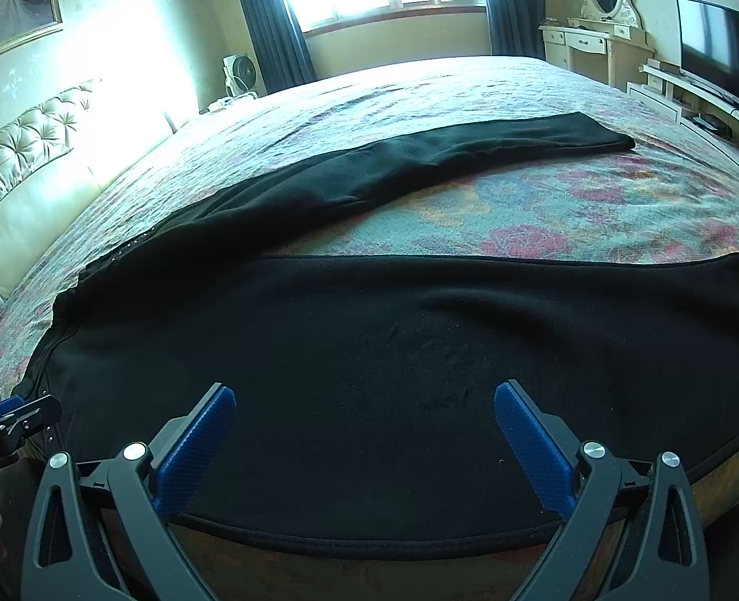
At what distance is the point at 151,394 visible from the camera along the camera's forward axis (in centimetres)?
18.3

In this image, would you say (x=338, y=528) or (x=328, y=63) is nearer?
(x=338, y=528)

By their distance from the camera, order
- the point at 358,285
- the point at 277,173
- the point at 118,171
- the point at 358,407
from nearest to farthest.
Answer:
the point at 358,407, the point at 358,285, the point at 277,173, the point at 118,171

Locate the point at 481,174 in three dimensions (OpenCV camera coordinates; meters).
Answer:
(0.120, -0.133, 0.303)

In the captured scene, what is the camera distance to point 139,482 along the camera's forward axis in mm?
48

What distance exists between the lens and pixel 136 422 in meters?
0.168

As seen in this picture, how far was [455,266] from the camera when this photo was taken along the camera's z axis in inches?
8.26

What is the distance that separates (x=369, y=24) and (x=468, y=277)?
3244 millimetres

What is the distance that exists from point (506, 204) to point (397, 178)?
0.110 metres

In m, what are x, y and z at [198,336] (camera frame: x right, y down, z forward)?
(-0.129, 0.028, 0.215)

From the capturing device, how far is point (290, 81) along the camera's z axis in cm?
243.1

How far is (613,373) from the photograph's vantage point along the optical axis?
0.131 meters

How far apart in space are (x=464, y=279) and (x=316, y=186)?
18.8 centimetres

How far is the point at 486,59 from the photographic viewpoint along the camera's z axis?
1.005m

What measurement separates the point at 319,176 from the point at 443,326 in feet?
0.752

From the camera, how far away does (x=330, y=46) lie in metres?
2.326

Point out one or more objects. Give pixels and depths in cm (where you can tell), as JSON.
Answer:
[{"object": "fan", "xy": [240, 71], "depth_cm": 204.0}, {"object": "TV", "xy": [715, 37]}, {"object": "bedspread", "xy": [596, 212], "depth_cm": 23.1}]

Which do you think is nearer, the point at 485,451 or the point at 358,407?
the point at 485,451
